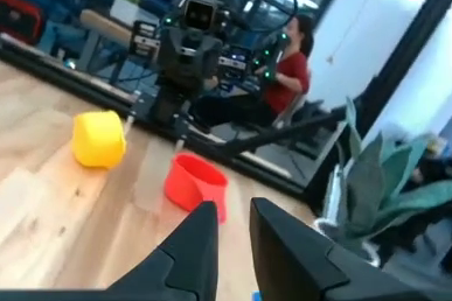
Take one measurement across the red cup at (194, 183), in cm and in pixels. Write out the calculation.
Actual span ≈ 8.7 cm
Edges: (168, 174), (225, 195)
Span in pixels = √((225 − 168)² + (195 − 174)²) = 61 px
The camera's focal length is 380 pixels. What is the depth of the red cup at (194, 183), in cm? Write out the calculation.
Depth = focal length × actual span ÷ span in pixels = 380 × 8.7 ÷ 61 = 54.2 cm
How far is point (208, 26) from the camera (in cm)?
57.4
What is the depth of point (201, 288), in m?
0.060
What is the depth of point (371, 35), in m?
4.336
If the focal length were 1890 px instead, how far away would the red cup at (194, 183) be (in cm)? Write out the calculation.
Depth = focal length × actual span ÷ span in pixels = 1890 × 8.7 ÷ 61 = 269.6 cm
